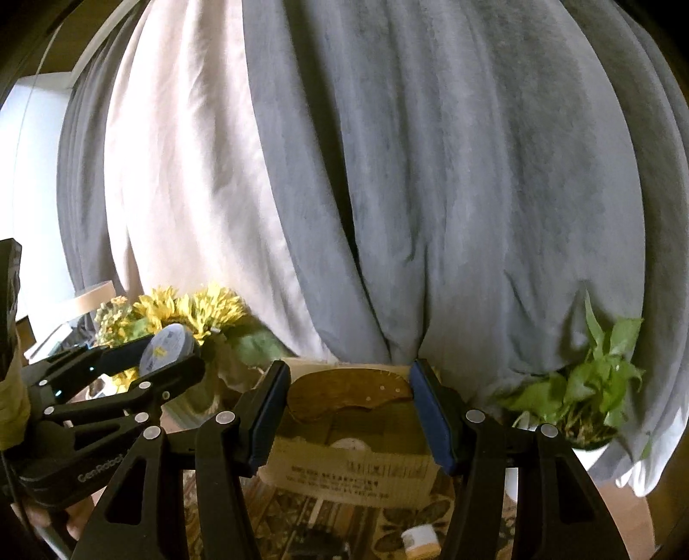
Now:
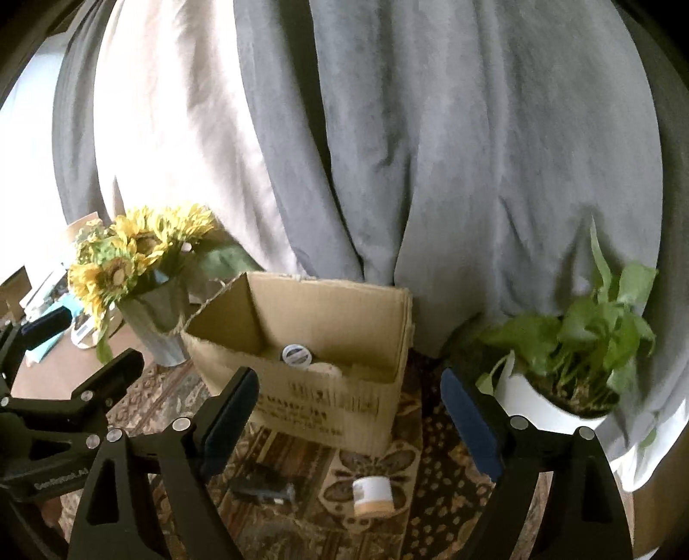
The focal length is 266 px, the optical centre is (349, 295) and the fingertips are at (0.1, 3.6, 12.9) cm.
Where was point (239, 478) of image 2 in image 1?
[294, 542]
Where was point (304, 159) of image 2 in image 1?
[338, 255]
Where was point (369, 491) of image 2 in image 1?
[417, 538]
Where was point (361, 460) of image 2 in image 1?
[403, 514]
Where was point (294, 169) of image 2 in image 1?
[329, 264]
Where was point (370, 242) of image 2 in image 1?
[397, 327]
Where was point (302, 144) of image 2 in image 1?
[336, 240]
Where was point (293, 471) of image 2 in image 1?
[344, 531]
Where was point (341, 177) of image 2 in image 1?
[372, 271]
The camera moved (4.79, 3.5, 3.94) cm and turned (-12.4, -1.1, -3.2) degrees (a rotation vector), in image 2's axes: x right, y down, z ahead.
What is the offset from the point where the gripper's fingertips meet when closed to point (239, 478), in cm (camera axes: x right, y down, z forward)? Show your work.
Match in image 1: (294, 542)
Lens distortion: too large to triangulate
Estimated depth ≈ 21.9 cm
Right of the camera ≈ -11.8 cm
Down from the camera ≈ 19.7 cm
From the fingertips = (right, down, depth) - fingertips = (-11.8, 19.7, 21.9) - (0.1, 3.6, 12.9) = (-11.9, 16.1, 9.0) cm
Between the fingers? no
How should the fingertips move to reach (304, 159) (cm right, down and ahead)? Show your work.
Match in image 1: (338, 255)
Lens distortion: too large to triangulate
Estimated depth ≈ 26.2 cm
Right of the camera ≈ -4.9 cm
Down from the camera ≈ -14.9 cm
From the fingertips = (right, down, depth) - fingertips = (-4.9, -14.9, 26.2) - (0.1, 3.6, 12.9) = (-5.0, -18.5, 13.3) cm
Between the fingers? no
